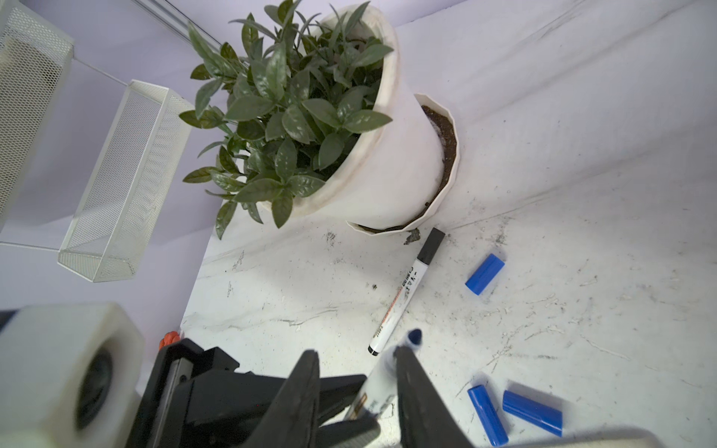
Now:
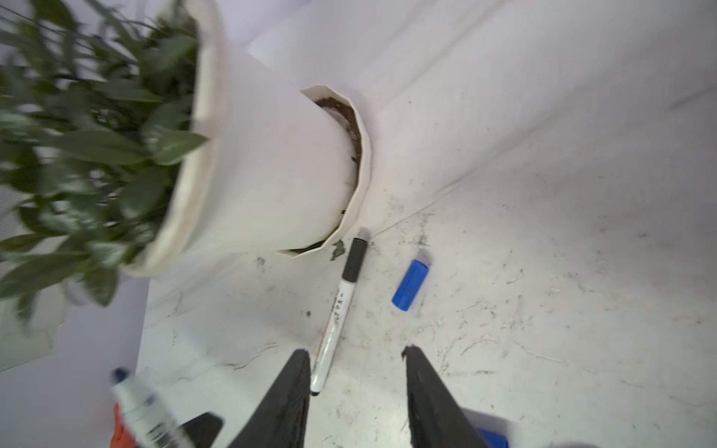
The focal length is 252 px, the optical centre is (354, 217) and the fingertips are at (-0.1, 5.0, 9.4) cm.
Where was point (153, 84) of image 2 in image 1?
[347, 74]
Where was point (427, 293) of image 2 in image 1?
[499, 284]
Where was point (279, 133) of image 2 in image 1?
[408, 127]
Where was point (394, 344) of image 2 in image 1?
[458, 322]
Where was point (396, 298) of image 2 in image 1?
[468, 284]
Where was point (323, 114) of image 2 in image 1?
[426, 119]
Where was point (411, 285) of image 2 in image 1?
[486, 275]
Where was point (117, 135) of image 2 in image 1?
[331, 106]
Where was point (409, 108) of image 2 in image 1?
[503, 126]
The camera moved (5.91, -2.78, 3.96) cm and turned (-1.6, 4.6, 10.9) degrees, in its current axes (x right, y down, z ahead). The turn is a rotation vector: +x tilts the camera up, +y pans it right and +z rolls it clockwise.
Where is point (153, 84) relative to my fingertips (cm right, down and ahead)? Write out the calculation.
Same point in image 1: (347, 74)
Lens distortion: small
With the camera's turn undone = (347, 74) rotated by (1.6, -4.6, -10.9) degrees = (298, 69)
Disparity in x = 298 - 153 = 145 px
Pixels from centre = 298 - 354 = -56 px
Depth = (focal length · move right - pixels from centre · move ahead) / disparity = (252 · 5.91 - (-56) · 3.96) / 145 = (1489.32 - (-221.76)) / 145 = 1711.08 / 145 = 11.8 cm
Right of the camera ≈ -9.5 cm
Down from the camera ≈ -5.9 cm
Offset = (right, down, depth) - fingertips = (-9.5, -5.9, 11.8) - (-0.1, 5.0, 9.4) = (-9.4, -10.9, 2.4) cm
Would closing now pinch that exact spot? no
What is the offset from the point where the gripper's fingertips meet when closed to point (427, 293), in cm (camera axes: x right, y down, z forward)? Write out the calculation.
Same point in image 1: (499, 284)
Lens distortion: small
With the camera's turn undone = (499, 284) rotated by (1.6, -4.6, -10.9) degrees = (481, 249)
Disparity in x = 481 - 427 = 54 px
Pixels from centre = 481 - 354 = 127 px
Depth = (focal length · move right - pixels from centre · move ahead) / disparity = (252 · 5.91 - 127 · 3.96) / 54 = (1489.32 - 502.92) / 54 = 986.4 / 54 = 18.3 cm
Right of the camera ≈ 5.3 cm
Down from the camera ≈ 5.2 cm
Offset = (right, down, depth) - fingertips = (5.3, 5.2, 18.3) - (-0.1, 5.0, 9.4) = (5.4, 0.2, 8.9) cm
Would closing now pinch that exact spot? no
